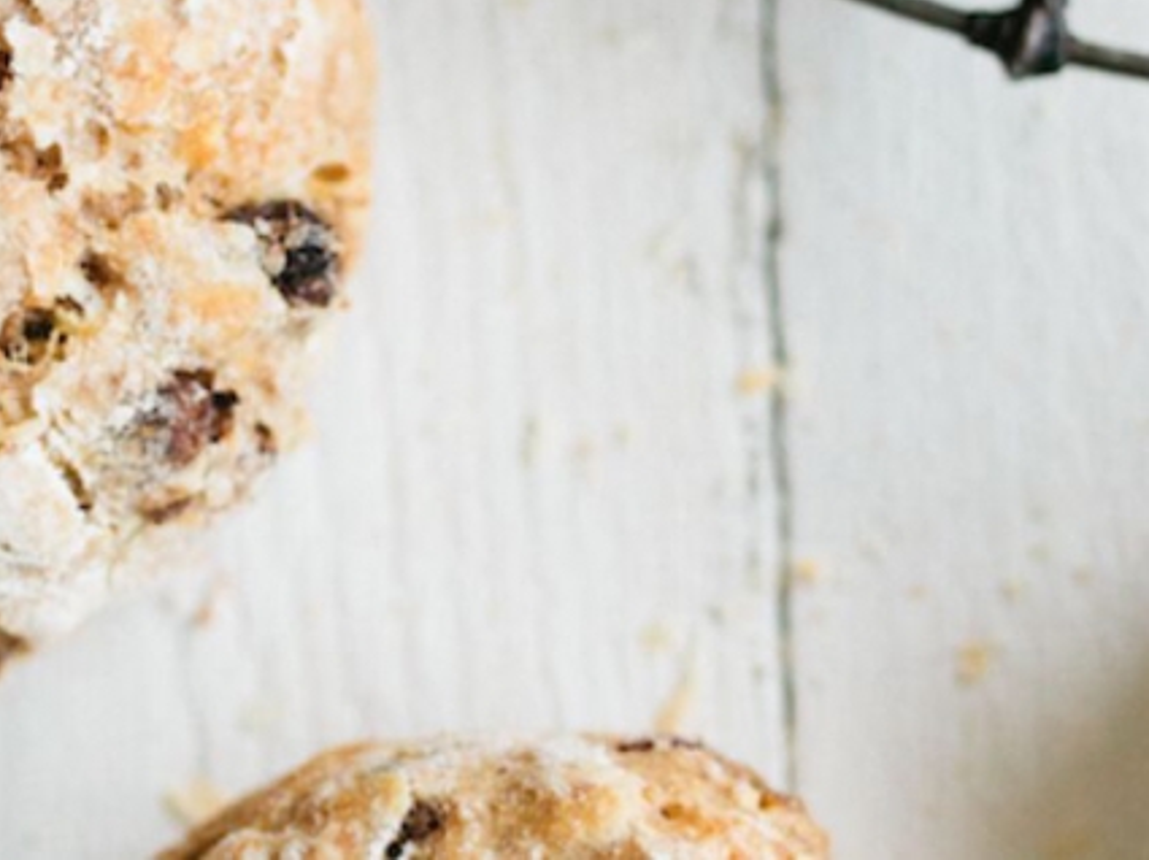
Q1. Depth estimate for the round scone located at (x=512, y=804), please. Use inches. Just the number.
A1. 12.9

